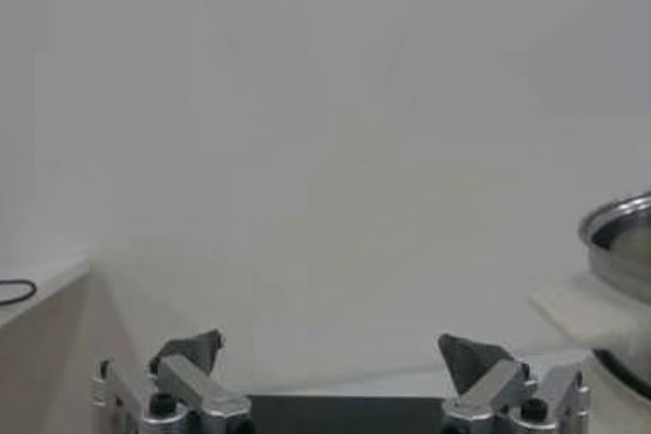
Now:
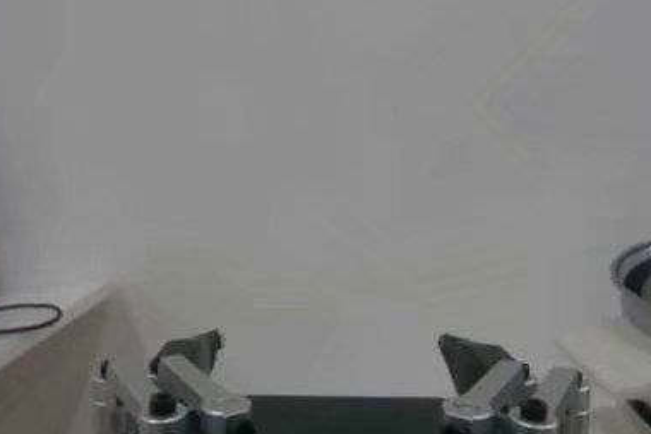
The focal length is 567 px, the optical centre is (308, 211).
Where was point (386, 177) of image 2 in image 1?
[363, 148]
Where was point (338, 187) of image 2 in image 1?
[315, 159]
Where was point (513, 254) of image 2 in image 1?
[489, 222]
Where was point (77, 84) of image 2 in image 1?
[48, 58]
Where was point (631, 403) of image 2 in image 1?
[596, 354]
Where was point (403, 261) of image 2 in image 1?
[381, 231]
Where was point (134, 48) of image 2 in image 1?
[105, 20]
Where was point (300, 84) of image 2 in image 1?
[275, 55]
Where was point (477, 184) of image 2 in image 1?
[453, 153]
